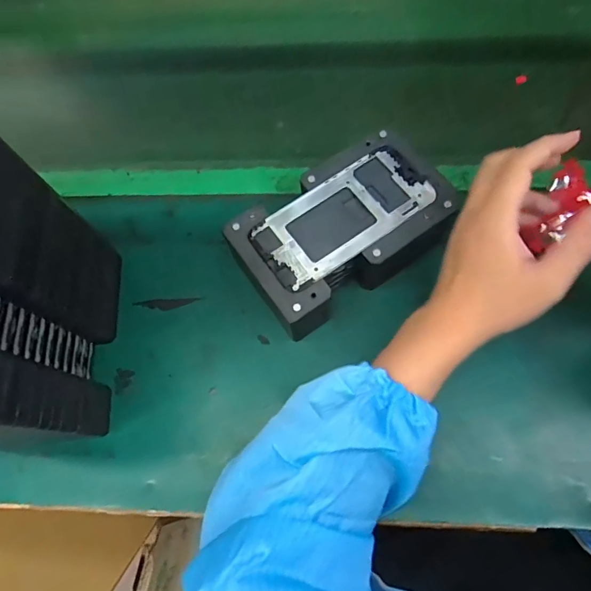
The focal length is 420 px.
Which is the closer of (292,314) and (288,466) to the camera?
(288,466)

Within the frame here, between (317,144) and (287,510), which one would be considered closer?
(287,510)

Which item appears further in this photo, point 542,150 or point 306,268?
point 306,268

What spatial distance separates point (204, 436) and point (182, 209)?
0.234 m

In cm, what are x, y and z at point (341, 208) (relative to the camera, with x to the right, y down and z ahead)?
(4.1, -7.7, 37.5)

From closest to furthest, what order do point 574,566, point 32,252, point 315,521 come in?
1. point 315,521
2. point 32,252
3. point 574,566

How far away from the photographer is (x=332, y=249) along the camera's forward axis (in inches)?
14.22

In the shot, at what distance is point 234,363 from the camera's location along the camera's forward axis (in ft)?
1.277

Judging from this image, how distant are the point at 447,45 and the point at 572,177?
1.062 feet

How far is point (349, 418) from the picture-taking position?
270 mm

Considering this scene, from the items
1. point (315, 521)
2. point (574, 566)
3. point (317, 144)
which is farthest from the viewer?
point (317, 144)

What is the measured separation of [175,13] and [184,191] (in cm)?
38.0

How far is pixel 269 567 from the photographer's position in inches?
9.71

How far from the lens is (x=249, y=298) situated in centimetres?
40.8

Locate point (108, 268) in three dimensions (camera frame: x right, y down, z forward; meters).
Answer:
(-0.181, -0.026, 0.406)

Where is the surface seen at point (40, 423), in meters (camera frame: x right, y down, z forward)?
(-0.173, 0.087, 0.286)

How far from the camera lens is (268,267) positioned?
1.173ft

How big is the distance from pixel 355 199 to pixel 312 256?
68 mm

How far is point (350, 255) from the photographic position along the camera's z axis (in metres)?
0.359

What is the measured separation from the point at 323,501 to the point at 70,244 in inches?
10.92

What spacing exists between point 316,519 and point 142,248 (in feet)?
1.006

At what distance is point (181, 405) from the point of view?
0.384 metres

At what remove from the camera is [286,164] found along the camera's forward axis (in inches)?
18.52
